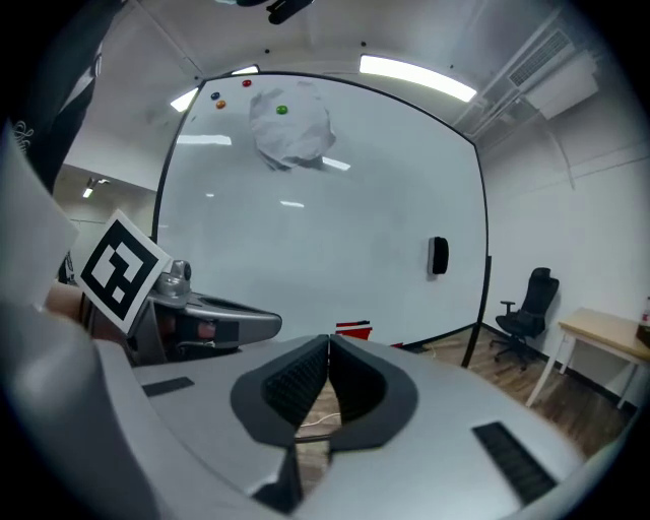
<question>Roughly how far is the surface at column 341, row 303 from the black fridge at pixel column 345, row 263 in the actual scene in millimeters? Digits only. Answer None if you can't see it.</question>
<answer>None</answer>
<question>Give the pixel coordinates of a pale cloth. Answer None if you can't see it.</question>
<answer>column 288, row 126</answer>
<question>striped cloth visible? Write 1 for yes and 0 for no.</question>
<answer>0</answer>
<question>Give the pixel coordinates of the black eraser. Answer None if you can't see it.</question>
<answer>column 439, row 254</answer>
<question>For the log: distance between the surface at column 189, row 212 and the surface at column 429, row 202 in millimeters? Digits only.</question>
<answer>676</answer>
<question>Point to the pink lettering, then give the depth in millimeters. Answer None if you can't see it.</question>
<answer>None</answer>
